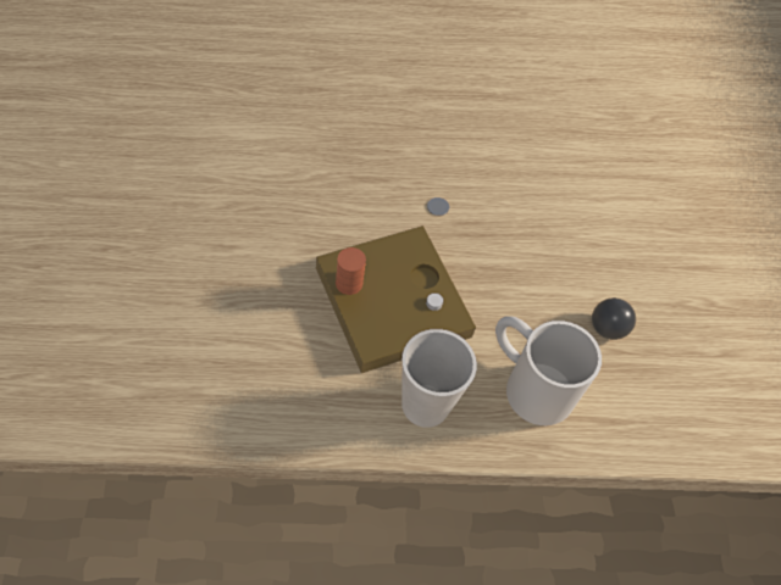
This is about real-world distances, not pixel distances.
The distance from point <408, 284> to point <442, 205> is 5 in.
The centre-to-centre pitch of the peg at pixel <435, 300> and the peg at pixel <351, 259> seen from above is 3 in.
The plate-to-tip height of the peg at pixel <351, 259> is 2 in.
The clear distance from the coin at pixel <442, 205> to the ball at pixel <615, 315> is 8 in.
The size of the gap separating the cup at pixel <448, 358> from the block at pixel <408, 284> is 1 in.
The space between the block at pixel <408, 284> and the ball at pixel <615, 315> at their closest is 5 in.
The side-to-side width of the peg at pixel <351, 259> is 1 in.
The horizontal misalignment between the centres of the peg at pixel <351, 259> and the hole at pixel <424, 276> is 3 in.
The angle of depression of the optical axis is 58 deg.
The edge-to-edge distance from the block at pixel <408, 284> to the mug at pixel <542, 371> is 1 in.
